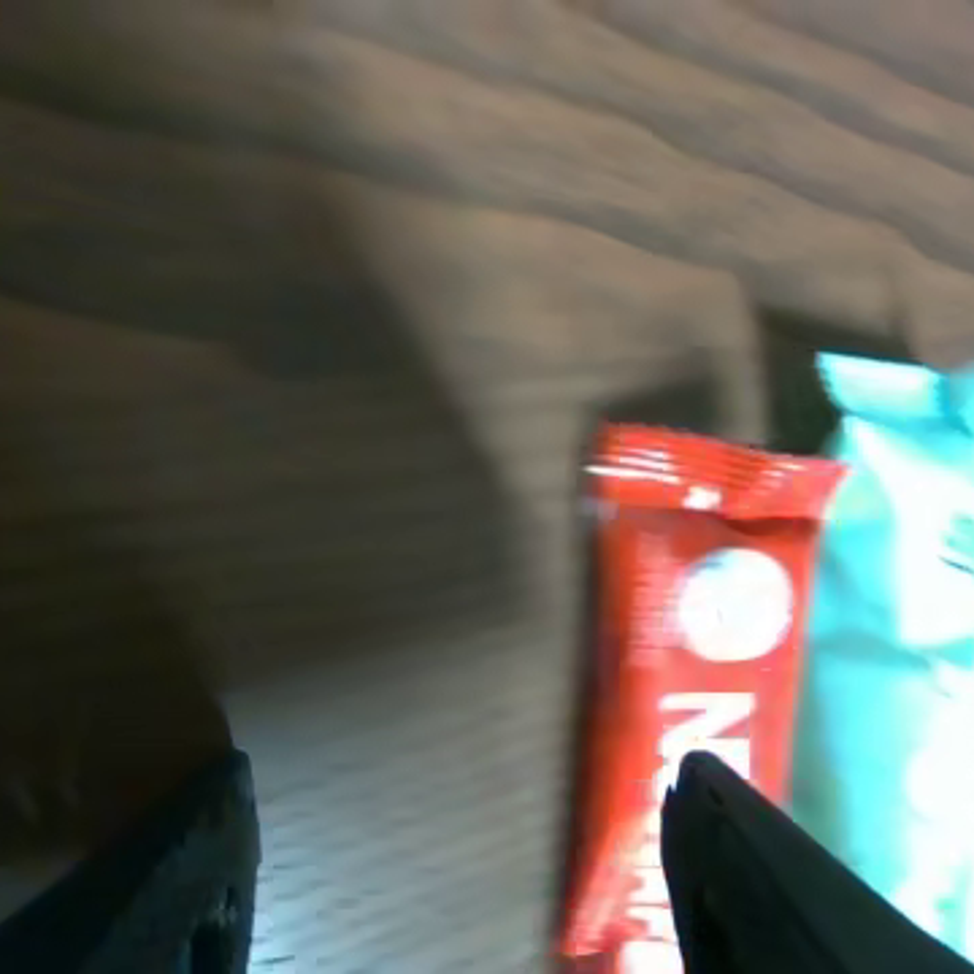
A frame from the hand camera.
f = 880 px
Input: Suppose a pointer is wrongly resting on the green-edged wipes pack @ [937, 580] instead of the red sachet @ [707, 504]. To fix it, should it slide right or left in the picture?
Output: left
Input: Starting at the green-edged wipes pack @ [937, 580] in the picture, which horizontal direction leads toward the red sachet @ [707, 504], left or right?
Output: left
